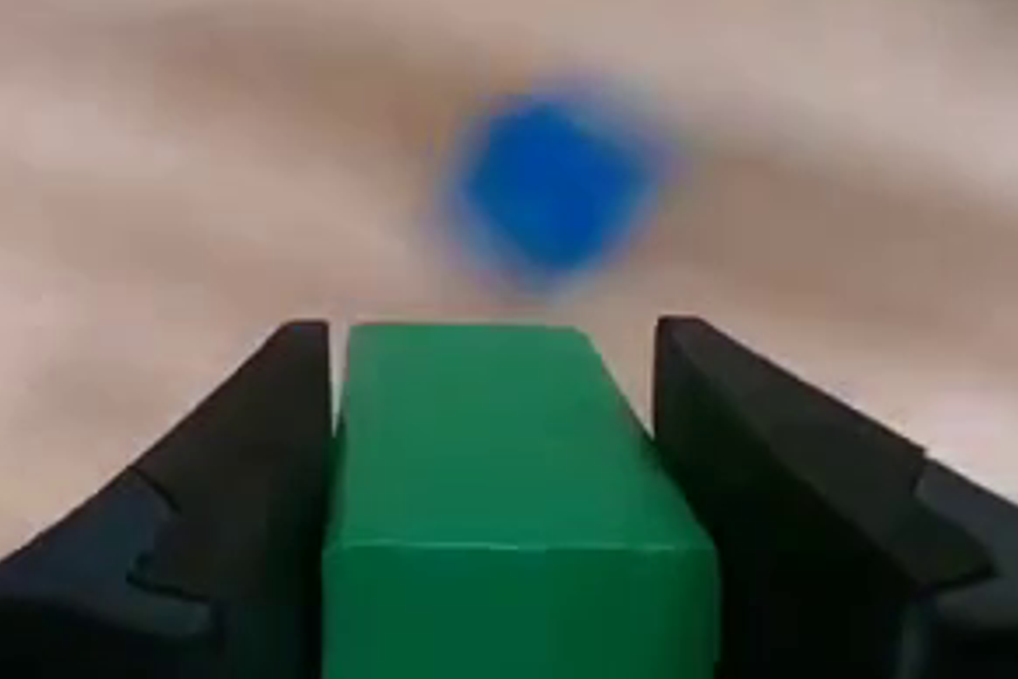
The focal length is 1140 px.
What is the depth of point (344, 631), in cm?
7.6
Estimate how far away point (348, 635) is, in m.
0.076
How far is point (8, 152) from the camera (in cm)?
28.1
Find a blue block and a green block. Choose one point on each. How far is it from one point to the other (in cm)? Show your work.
Blue block: at (561, 173), depth ≈ 22.7 cm
Green block: at (522, 568), depth ≈ 7.5 cm
Offset in the image plane ≈ 3.6 cm
Depth offset = 22.7 − 7.5 = 15.2 cm
Straight-line distance = √(offset in the image plane² + depth offset²) = √(3.6² + 15.2²) = 15.6 cm
